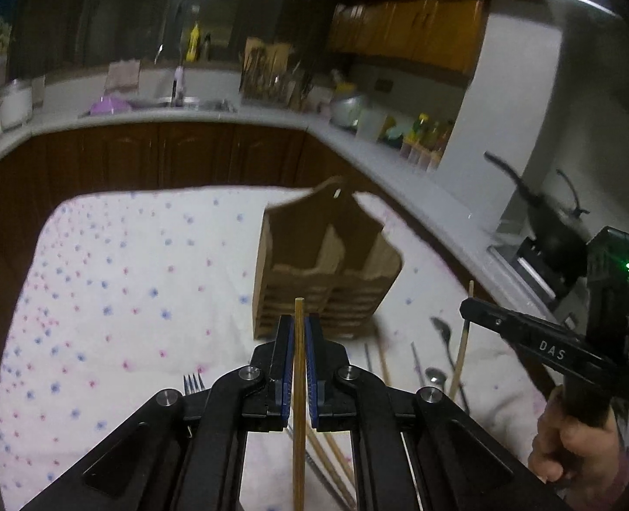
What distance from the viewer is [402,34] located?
2.895 ft

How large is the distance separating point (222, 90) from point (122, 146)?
75.9 centimetres

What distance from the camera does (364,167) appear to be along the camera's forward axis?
865 millimetres

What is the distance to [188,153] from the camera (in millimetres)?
1077

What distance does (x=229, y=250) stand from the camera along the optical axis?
1.369 ft

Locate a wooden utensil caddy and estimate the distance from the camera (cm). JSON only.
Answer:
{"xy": [327, 277], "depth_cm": 26.1}

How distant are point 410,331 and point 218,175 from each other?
114.9 centimetres

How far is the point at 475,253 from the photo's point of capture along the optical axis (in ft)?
1.811

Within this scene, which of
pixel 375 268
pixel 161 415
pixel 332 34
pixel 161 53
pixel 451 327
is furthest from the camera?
pixel 332 34

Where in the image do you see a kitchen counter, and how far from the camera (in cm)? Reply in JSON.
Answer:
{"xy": [179, 112], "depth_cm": 94.9}

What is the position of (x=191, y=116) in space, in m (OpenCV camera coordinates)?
(-0.531, -0.613, 0.975)

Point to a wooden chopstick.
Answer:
[297,425]

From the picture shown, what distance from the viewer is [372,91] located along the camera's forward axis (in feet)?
5.017

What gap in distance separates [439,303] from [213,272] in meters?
0.393

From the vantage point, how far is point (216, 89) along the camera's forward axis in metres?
1.340

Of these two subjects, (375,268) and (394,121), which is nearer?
(375,268)

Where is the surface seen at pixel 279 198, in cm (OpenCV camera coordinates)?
(-7.7, -12.4, 57.7)

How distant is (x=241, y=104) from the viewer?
4.393ft

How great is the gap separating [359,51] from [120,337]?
163.5 centimetres

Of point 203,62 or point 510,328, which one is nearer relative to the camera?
point 510,328
